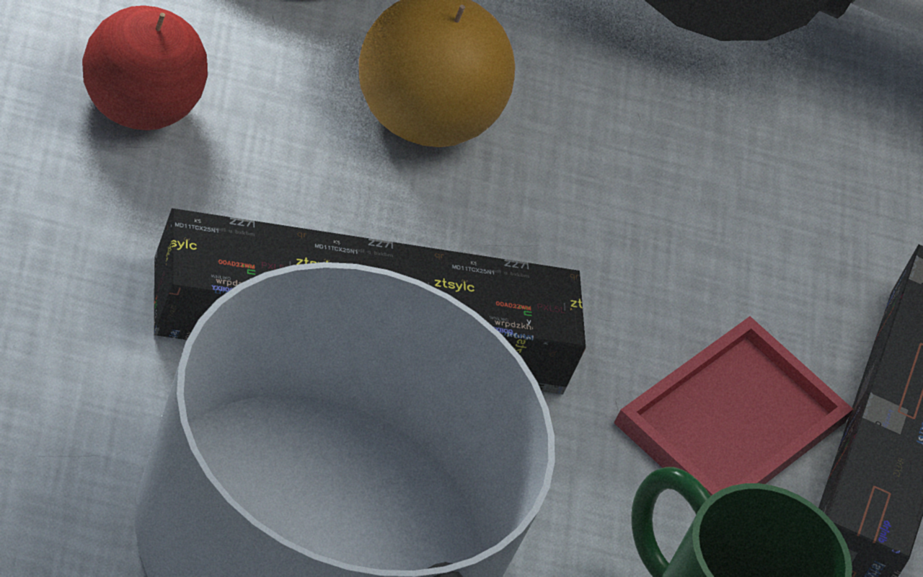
The estimated depth of the mug located at (x=740, y=532) from the camera is 5.9 ft.
The tray located at (x=735, y=411) has a depth from the camera of 6.3 ft.
From the pot located at (x=344, y=435) to the mug located at (x=740, y=532) it is 0.6 ft.
